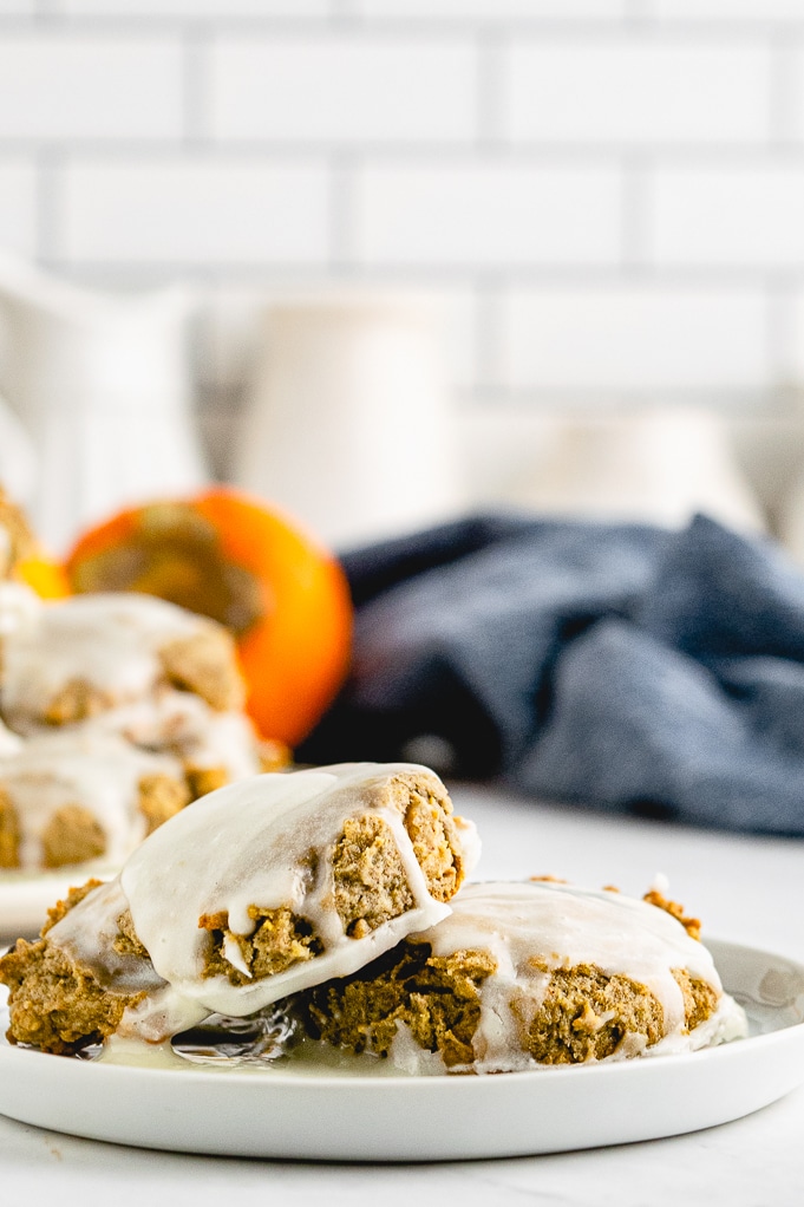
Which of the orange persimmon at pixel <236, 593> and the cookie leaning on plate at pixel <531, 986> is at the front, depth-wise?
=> the cookie leaning on plate
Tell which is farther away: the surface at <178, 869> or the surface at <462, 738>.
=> the surface at <462, 738>
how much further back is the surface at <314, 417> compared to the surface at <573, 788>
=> ~29.0 cm
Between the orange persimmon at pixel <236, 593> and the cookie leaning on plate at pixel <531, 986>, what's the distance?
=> ~25.7 cm
